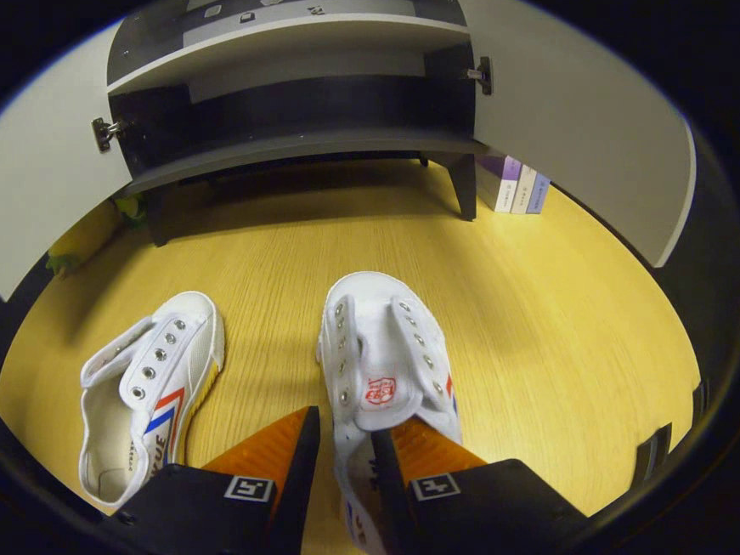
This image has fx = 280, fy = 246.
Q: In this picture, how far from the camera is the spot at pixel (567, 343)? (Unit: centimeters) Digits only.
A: 19.6
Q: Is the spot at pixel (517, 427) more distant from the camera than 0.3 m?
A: No.
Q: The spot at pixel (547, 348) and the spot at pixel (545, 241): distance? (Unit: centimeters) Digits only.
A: 19.1
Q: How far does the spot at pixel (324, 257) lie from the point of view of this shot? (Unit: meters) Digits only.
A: 0.290
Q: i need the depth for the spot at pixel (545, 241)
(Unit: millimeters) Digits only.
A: 313
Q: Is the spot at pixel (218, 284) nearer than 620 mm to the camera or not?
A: Yes.
